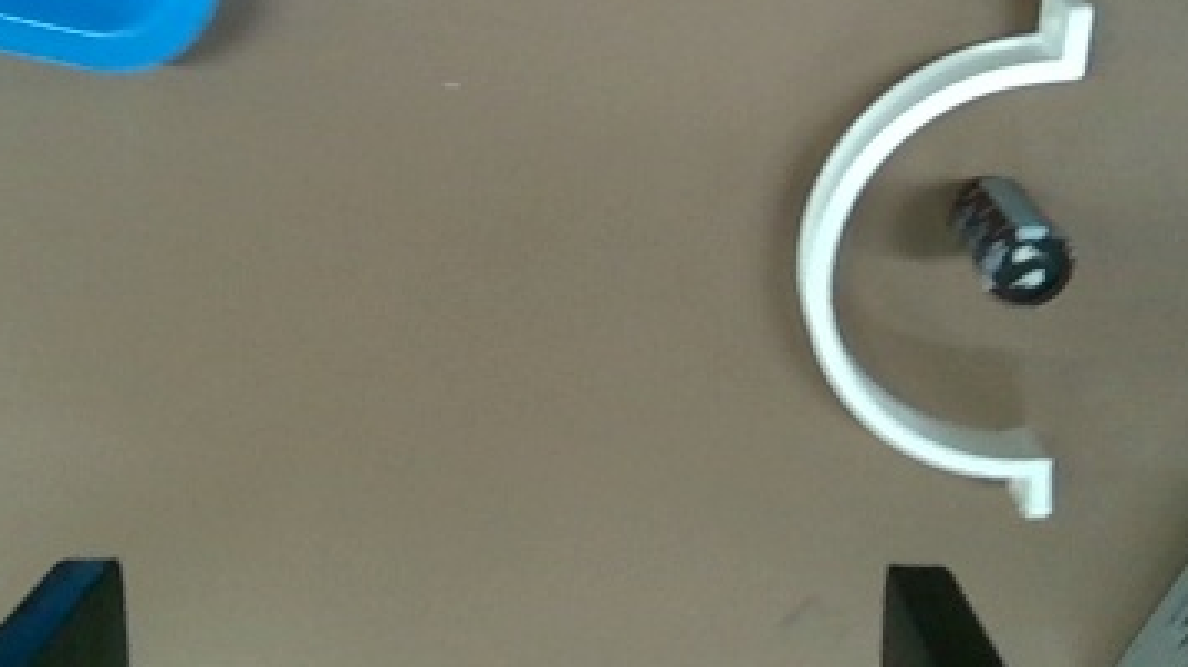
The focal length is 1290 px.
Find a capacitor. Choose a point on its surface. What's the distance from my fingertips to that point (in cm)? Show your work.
Where the fingertips would meet: pixel (503, 636), depth ~ 16.4 cm
Capacitor: pixel (1020, 253), depth ~ 41.7 cm
Ahead = object depth - fingertip depth = 41.7 - 16.4 = 25.3 cm
Right of the fingertips ~ 15.2 cm
Down from the fingertips ~ -2.9 cm
Total distance = sqrt(ahead**2 + right**2 + down**2) = sqrt(25.3**2 + 15.2**2 + (-2.9)**2) = 29.7 cm
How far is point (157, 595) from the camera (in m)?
0.522
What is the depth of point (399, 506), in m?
0.508
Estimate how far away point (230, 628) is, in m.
0.528
